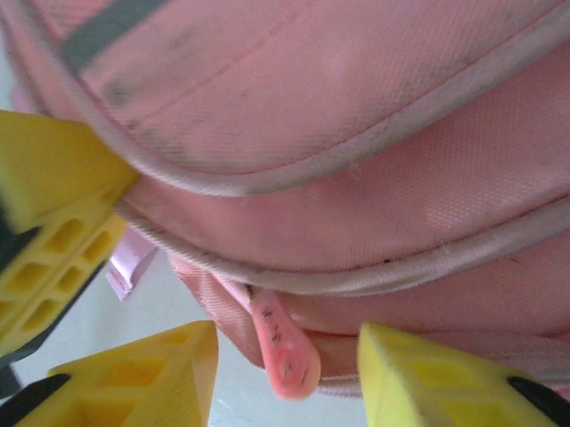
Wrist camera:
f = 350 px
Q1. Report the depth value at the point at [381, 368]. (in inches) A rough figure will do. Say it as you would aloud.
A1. Three inches.

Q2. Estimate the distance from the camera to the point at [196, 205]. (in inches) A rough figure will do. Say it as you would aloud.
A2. Four inches.

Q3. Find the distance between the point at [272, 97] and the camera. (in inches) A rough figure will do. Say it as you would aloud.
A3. Three inches.

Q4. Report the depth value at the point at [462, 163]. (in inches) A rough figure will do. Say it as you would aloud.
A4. Three inches.

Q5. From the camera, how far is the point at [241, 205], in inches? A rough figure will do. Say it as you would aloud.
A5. Four inches.

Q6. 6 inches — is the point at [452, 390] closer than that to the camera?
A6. Yes.

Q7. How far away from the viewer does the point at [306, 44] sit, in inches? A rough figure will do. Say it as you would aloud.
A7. Three inches.

